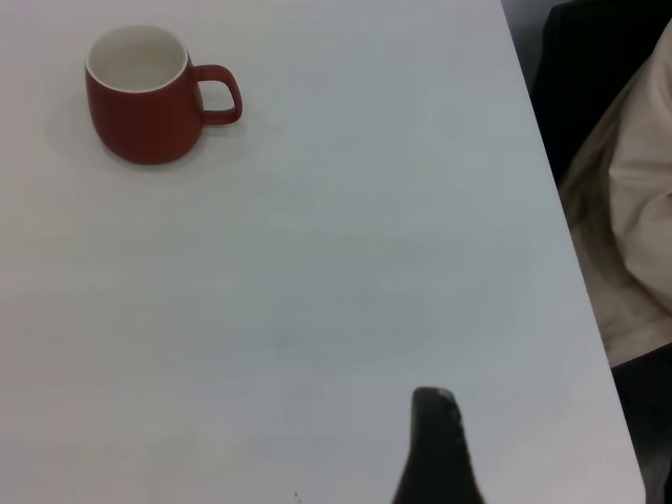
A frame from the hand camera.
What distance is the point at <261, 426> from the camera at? About 18.0 in.
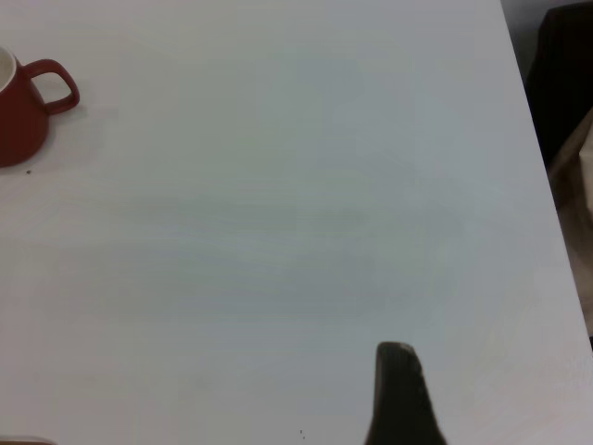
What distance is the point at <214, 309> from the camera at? About 19.1 in.
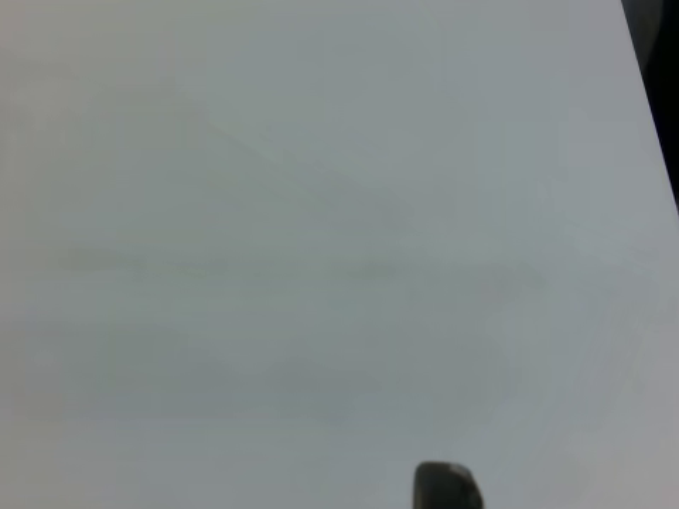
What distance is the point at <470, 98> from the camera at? About 24.5 in.
